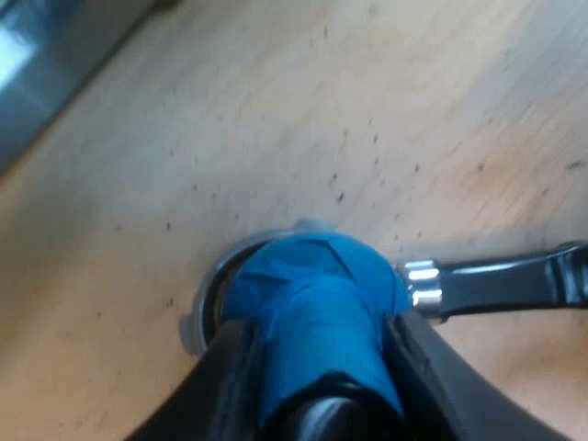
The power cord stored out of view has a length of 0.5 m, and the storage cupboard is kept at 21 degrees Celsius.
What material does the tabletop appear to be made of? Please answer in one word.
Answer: Wood
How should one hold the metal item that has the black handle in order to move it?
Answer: It should be held firmly by its black handle and kept level.
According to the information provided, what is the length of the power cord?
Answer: The power cord has a length of 0.5 m.
Is pixel [380, 244] further away from the camera than the blue tamper at [313, 293]? True or false?
Answer: True
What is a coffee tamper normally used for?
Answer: It is normally used to press ground coffee into a compact, even layer before brewing.
